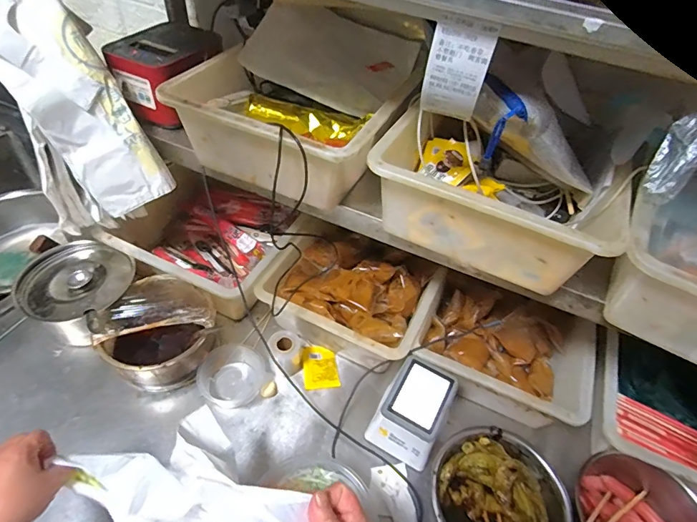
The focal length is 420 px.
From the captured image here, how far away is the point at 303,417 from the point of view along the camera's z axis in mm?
673

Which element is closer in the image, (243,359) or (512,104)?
(512,104)

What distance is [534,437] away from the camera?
72.8cm

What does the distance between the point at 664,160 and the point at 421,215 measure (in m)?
0.232

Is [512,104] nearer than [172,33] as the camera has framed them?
Yes

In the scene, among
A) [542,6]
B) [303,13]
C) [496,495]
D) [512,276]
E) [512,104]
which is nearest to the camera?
[542,6]

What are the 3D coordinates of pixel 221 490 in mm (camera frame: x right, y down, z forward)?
(-124, 223, 406)

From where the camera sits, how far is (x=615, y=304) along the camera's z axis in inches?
18.15

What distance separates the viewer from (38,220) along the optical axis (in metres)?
1.172

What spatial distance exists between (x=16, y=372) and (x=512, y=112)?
0.815m

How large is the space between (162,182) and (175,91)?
16.5 cm

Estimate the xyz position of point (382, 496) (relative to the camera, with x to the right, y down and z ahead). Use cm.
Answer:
(4.8, 33.6, 59.4)

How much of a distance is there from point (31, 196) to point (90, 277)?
0.685 meters

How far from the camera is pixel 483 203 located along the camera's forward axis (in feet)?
1.399

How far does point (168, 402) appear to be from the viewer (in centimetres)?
68.8

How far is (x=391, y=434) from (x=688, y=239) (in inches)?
18.02

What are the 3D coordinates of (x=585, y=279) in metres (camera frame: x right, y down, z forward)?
(0.295, 0.024, 0.519)

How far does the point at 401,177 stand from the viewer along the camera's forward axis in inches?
17.64

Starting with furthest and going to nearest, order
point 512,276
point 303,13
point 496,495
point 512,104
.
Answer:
point 303,13, point 496,495, point 512,276, point 512,104

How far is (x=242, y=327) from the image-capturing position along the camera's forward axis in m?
0.764

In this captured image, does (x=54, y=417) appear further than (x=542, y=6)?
Yes

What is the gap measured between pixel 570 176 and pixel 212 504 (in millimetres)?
520

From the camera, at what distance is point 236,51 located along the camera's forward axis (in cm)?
62.9
